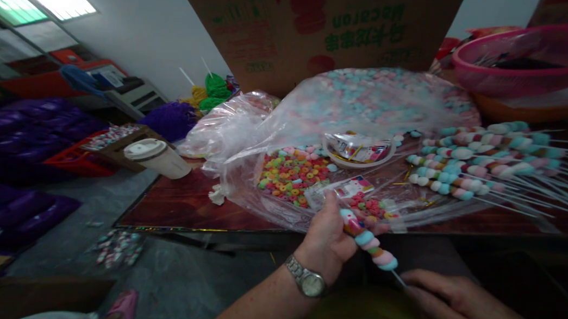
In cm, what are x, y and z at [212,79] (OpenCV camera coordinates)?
(-72.8, -110.6, 177.8)

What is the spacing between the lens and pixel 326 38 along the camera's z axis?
0.492 metres

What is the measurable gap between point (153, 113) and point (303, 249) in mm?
2391

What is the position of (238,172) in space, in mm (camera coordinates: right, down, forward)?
(-104, 39, 424)

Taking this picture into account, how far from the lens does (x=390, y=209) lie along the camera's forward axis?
33.2 centimetres

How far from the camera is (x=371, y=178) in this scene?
15.60 inches

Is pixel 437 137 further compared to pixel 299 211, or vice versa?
pixel 437 137

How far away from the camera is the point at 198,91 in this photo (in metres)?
1.890

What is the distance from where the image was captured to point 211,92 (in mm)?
1851

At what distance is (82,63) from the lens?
1.839m

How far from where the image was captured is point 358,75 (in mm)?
511

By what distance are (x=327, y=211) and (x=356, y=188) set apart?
159 mm

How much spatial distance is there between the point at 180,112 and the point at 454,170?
229.2 centimetres

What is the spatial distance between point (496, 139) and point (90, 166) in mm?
2415

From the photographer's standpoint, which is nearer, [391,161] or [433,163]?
[433,163]

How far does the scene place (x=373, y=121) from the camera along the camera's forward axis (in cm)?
50.5

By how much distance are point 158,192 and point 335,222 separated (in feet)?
1.611

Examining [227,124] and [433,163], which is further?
[227,124]

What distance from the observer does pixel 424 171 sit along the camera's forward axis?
0.345 metres

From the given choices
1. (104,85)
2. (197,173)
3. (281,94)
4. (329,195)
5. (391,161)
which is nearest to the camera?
(329,195)

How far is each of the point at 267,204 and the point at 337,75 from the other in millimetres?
544

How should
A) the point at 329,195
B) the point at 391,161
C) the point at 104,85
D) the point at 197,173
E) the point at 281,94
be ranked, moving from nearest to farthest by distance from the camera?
the point at 329,195 < the point at 391,161 < the point at 197,173 < the point at 281,94 < the point at 104,85

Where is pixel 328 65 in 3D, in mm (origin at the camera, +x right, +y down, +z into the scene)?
(158, -443, 576)
